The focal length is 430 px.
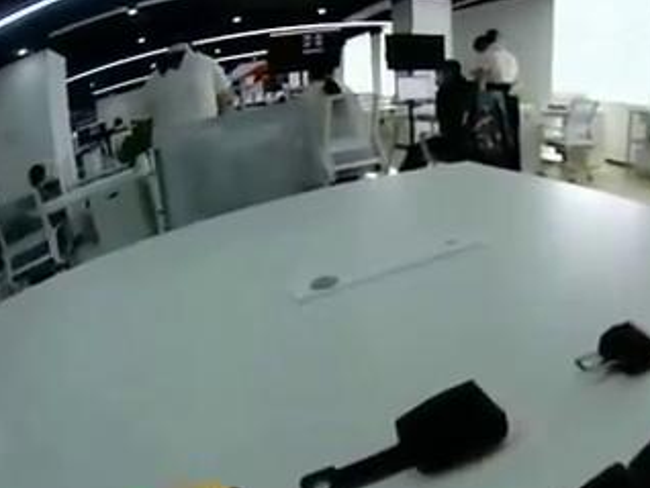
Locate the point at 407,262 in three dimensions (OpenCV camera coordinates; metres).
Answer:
(0.121, 0.027, 0.623)

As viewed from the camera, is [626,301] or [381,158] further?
[381,158]

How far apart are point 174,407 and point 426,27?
270.38 inches

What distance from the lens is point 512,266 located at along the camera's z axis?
552mm

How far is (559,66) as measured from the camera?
4438 mm

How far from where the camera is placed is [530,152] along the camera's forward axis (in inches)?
152.14

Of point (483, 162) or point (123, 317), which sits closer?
point (123, 317)

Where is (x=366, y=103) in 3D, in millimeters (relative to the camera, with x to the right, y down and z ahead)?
(248, -994, 2957)

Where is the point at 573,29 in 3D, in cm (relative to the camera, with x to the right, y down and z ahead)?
(270.5, -271.4, 412.4)

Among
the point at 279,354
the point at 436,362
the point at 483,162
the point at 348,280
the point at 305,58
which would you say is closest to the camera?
the point at 436,362

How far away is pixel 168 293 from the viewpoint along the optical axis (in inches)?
27.05

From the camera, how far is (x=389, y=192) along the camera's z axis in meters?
1.035

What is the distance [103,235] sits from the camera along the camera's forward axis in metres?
3.032

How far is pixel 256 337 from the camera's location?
1.634 feet

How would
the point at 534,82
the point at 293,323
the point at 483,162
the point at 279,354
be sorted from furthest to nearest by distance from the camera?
1. the point at 534,82
2. the point at 483,162
3. the point at 293,323
4. the point at 279,354

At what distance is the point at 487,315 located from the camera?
446 millimetres

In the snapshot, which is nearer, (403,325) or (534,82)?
(403,325)

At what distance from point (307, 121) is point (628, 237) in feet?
2.994

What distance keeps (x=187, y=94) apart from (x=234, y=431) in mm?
2448

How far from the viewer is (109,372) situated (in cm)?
48.9

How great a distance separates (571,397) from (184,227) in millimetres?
989

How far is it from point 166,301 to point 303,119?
73.7cm

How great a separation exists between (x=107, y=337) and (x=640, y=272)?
30.13 inches
